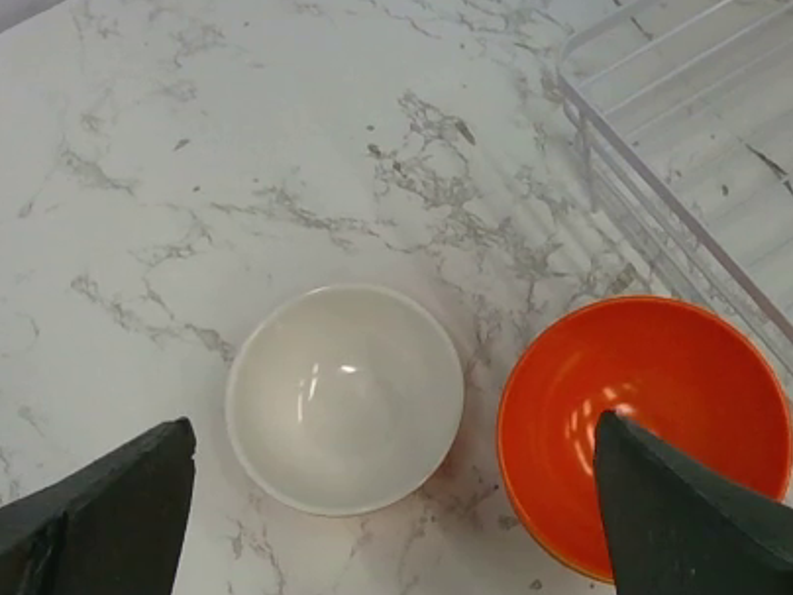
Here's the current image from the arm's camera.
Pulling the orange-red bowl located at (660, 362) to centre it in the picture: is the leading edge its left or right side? left
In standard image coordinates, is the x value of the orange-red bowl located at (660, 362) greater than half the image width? yes
